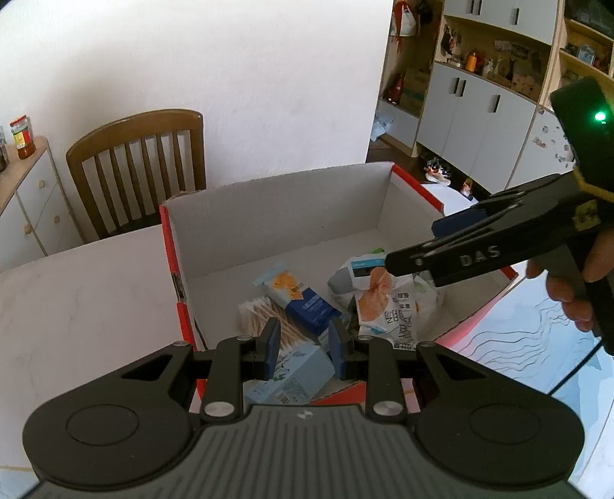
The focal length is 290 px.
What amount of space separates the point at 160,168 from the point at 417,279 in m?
0.905

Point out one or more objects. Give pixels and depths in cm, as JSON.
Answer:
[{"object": "brown wooden chair", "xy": [142, 169], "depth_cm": 83.4}, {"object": "light blue carton", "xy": [292, 374], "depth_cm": 21.6}]

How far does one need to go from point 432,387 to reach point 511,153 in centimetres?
220.2

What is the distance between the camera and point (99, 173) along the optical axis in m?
0.722

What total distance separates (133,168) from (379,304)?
2.974 ft

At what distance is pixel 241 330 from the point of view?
283 millimetres

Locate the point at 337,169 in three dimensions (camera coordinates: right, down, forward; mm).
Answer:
(38, -98, 315)

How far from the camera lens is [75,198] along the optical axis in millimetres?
805

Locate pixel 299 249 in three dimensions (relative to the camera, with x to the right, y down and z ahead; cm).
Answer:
(-0.5, -0.7, 37.3)

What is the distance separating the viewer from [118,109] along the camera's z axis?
2.272 ft

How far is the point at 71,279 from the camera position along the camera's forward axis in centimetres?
29.7

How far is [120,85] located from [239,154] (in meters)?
0.525

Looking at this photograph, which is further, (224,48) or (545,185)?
(224,48)

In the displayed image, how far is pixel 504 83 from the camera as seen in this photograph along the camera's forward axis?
1500 mm

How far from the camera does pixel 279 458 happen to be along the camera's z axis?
0.146ft

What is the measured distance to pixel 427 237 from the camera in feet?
1.064

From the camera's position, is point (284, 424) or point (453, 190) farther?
point (453, 190)

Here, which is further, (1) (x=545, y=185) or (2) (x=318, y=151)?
(2) (x=318, y=151)
